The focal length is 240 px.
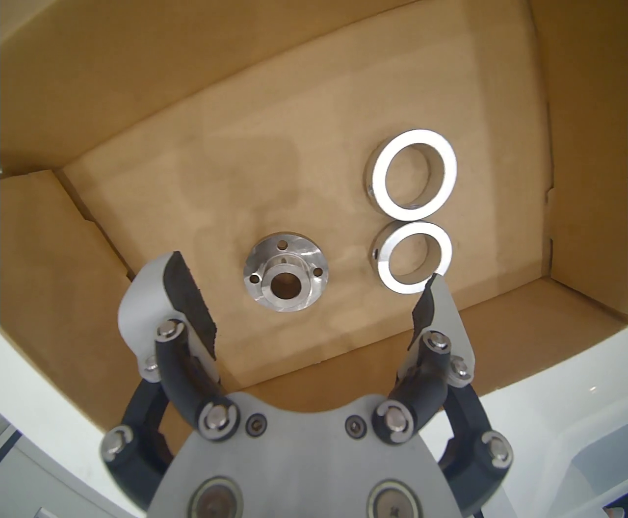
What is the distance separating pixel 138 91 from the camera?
107mm

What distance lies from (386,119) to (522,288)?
167 mm

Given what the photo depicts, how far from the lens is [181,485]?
48mm

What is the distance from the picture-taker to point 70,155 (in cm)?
12.6

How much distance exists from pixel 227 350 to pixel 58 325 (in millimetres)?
103

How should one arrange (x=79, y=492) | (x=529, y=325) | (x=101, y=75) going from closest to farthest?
(x=101, y=75) < (x=529, y=325) < (x=79, y=492)

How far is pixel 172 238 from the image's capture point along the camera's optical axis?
5.87 inches

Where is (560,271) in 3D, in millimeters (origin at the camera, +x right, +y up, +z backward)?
(186, -7, -158)

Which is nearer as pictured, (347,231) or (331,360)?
(347,231)

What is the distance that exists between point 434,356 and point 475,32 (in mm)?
171

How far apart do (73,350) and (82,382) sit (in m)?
0.02

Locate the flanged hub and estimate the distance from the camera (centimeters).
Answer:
(285,277), 15.9 centimeters

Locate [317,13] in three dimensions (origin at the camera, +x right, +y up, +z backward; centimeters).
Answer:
(0.5, 11.6, -10.2)

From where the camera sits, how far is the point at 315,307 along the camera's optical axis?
0.568 ft

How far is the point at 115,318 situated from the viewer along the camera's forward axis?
0.457ft

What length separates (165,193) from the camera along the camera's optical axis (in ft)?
0.46

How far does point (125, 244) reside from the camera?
148 millimetres

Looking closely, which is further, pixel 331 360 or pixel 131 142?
pixel 331 360
